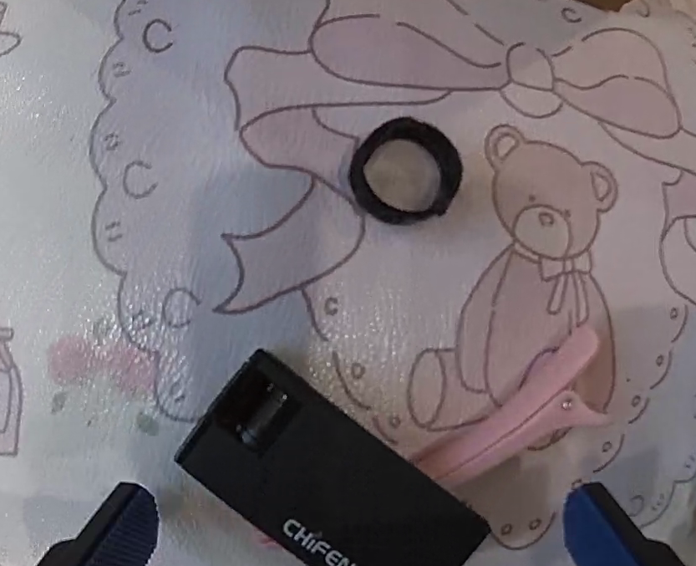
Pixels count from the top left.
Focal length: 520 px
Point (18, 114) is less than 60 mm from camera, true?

Nope

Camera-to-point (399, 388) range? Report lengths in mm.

119 mm

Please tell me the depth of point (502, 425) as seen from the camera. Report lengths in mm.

115 mm

